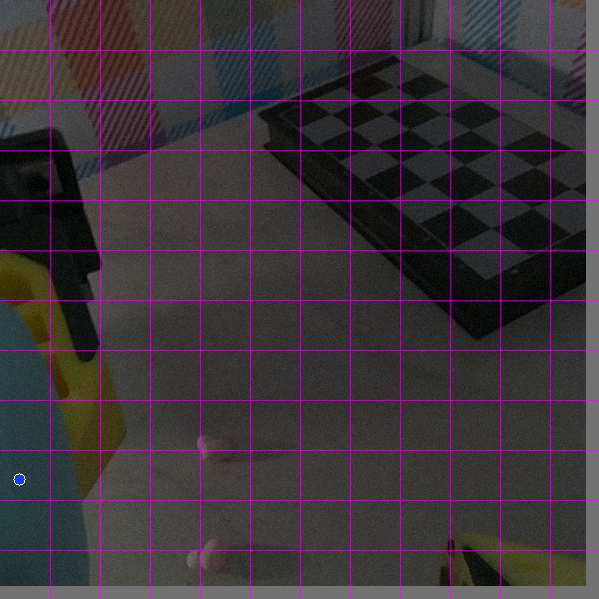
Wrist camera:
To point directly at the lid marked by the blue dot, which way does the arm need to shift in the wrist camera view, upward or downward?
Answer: up
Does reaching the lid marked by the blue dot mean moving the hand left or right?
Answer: left
